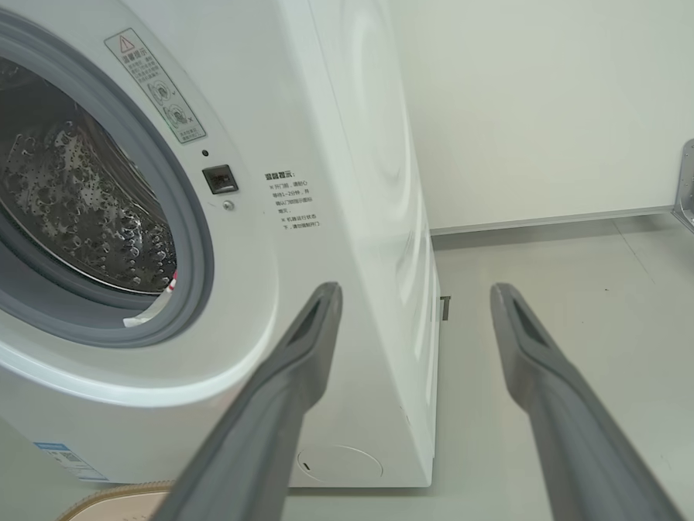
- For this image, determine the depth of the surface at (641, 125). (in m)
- 0.710 metres.
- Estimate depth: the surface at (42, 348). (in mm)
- 460 millimetres.
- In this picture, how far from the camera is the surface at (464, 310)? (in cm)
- 76.3 centimetres.
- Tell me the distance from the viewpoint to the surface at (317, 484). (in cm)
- 49.5 centimetres.
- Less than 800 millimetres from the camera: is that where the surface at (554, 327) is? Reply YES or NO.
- YES.
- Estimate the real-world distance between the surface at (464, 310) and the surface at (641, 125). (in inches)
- 20.5 inches.
